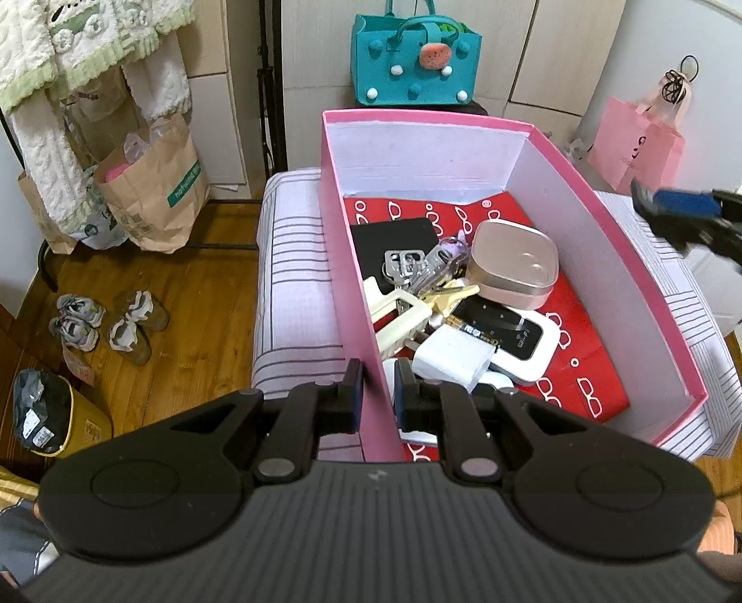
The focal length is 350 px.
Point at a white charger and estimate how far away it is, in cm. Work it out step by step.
Pixel: (452, 357)
Edge pixels: (420, 344), (484, 373)
Apparent size = √((484 - 420)² + (373 - 344)²) = 70 px
True size ≈ 4.5 cm
Distance from the camera = focal length × true size / apparent size = 350 × 4.5 / 70 = 22.5 cm
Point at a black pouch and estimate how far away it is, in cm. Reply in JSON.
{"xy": [394, 232], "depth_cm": 28.3}
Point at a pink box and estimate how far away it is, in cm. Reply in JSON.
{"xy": [427, 153], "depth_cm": 30.3}
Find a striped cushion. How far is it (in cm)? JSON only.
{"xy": [297, 279], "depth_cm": 28.5}
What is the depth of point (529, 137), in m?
0.30
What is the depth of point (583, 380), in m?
0.23
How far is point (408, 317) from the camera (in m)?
0.23
